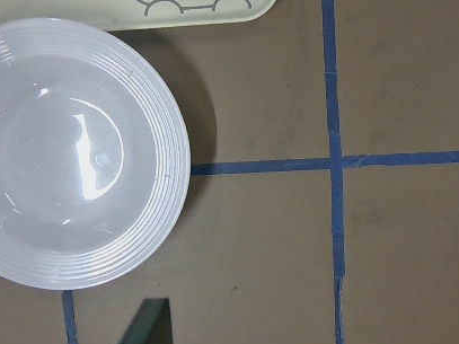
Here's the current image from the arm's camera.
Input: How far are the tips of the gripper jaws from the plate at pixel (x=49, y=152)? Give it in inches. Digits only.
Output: 14.2
